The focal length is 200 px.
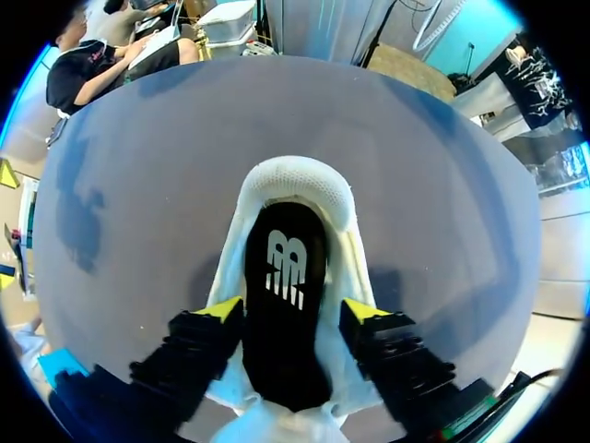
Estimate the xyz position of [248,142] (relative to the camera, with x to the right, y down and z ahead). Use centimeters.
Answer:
(-4.8, -8.9, 19.1)

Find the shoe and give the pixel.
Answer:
[300,184]

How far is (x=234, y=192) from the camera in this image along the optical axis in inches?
7.30

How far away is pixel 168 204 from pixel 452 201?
1.141 ft

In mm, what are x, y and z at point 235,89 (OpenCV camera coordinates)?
(-75, -175, 199)

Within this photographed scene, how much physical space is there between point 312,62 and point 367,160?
174 mm

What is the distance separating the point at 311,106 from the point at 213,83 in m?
0.143

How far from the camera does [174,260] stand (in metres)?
0.176

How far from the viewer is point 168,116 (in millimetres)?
193

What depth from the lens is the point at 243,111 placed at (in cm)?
19.6

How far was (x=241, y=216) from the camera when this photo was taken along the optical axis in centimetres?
9.2

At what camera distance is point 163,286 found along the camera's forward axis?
6.80 inches

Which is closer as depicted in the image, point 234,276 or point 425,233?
point 234,276

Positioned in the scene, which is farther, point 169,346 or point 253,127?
point 253,127

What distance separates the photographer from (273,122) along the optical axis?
19.5 centimetres

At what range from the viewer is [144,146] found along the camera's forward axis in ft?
0.618

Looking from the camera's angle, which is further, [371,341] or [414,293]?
[414,293]

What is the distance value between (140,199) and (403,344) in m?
0.273
